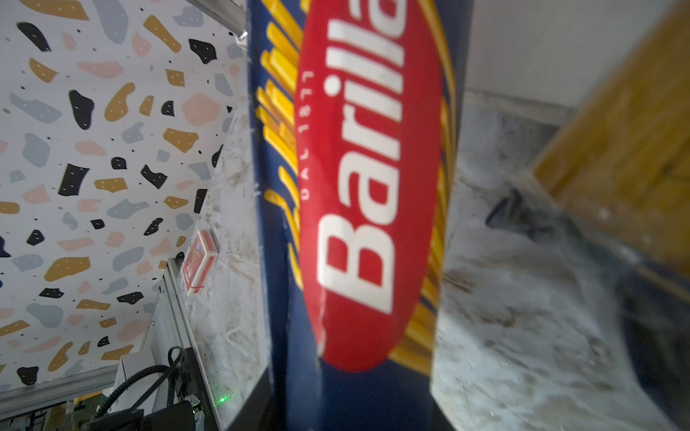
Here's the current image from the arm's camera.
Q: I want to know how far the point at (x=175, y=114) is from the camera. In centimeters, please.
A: 43.5 centimetres.
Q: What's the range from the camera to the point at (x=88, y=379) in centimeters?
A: It's 53.5 centimetres away.
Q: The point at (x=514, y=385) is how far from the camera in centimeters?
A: 13.9 centimetres or so.
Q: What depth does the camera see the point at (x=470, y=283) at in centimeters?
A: About 16.0 centimetres from the camera.
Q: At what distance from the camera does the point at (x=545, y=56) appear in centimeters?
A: Maybe 9.7 centimetres.
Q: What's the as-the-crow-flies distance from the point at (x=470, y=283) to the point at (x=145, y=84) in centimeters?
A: Somewhere around 52.2 centimetres.
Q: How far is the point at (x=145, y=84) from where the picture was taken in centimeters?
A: Roughly 39.4 centimetres from the viewpoint.
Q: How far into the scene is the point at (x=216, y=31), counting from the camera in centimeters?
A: Close to 41.8 centimetres.
